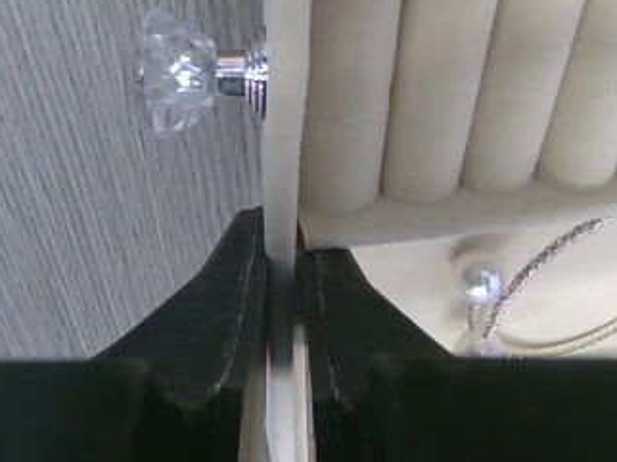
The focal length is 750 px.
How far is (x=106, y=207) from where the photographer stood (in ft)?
0.76

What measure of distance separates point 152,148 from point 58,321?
8.2cm

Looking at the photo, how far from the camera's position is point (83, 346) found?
10.87 inches

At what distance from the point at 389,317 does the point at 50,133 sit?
0.14 m

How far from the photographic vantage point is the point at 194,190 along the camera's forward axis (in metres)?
0.23

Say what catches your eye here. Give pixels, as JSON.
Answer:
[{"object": "little clear knob", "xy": [179, 66]}, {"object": "thin hoop", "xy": [594, 292]}]

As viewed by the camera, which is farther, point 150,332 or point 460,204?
point 460,204

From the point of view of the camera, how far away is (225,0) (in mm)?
189

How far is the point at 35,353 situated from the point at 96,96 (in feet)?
0.38

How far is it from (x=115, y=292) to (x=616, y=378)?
23.9cm

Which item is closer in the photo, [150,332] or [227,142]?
[150,332]

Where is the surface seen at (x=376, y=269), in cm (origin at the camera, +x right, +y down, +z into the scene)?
(1.6, 0.9, 18.1)

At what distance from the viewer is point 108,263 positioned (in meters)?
0.25

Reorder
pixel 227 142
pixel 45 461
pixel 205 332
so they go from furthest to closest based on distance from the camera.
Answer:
pixel 227 142
pixel 205 332
pixel 45 461

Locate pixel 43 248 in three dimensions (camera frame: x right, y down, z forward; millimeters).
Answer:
(-84, 5, 237)

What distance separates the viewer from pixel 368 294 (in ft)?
0.34

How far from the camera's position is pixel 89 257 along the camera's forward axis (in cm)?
24.4

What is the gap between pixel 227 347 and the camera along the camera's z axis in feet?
0.28
